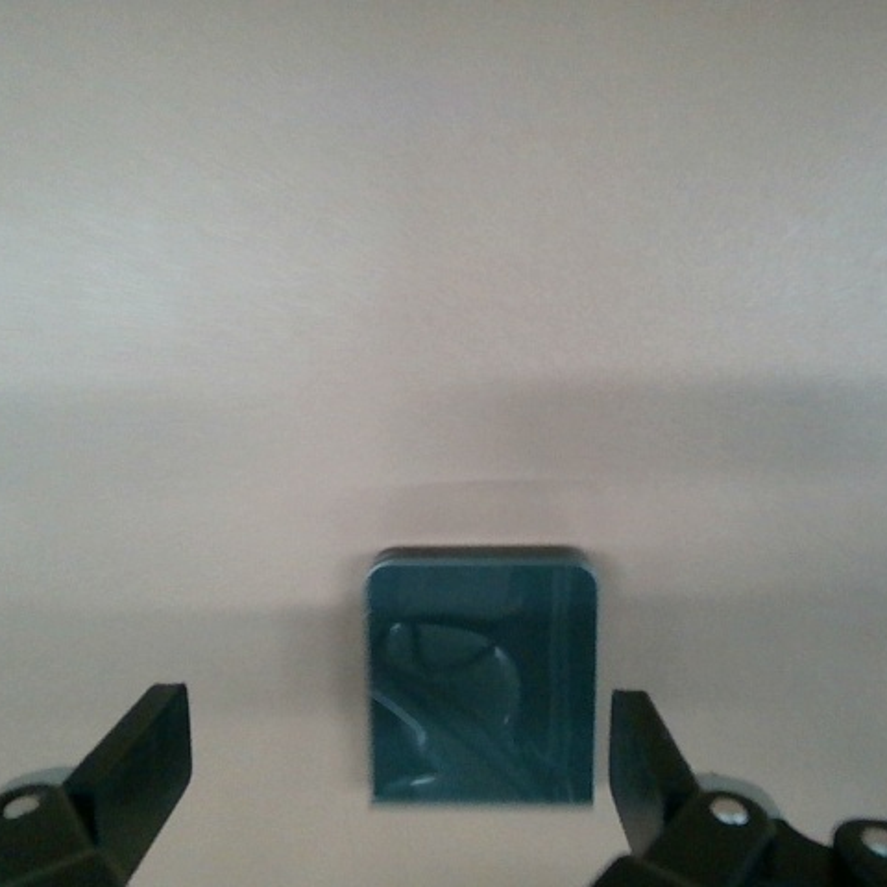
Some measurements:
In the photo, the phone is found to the right of the gripper.
